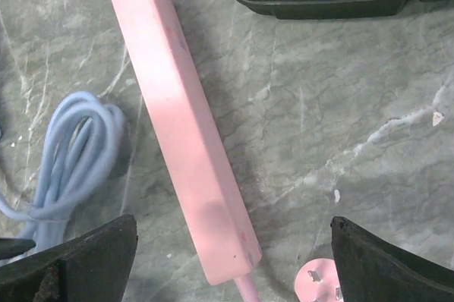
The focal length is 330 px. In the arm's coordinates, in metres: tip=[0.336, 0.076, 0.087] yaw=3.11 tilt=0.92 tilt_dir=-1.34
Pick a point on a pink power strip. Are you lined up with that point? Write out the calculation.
Pink power strip: pixel (211, 201)
Spot straight below the gripper: (273, 208)
Offset right in the image ≈ -0.026 m
Offset up in the image ≈ 0.007 m
Image right, in the arm's axes = (cos(yaw), sin(yaw)) = (cos(3.11), sin(3.11)) = (-1.000, 0.032)
Image up, in the arm's axes = (-sin(yaw), cos(yaw)) = (-0.032, -1.000)
Move = offset right · image right + offset up · image up = -0.026 · (-1.000, 0.032) + 0.007 · (-0.032, -1.000) = (0.026, -0.008) m
New position = tip + move = (0.336, 0.076) + (0.026, -0.008) = (0.362, 0.068) m
Length of the move = √(0.026² + (-0.008)²) = 0.027 m
Lined up (within 0.02 m)? 0.027 ≥ 0.02, so no
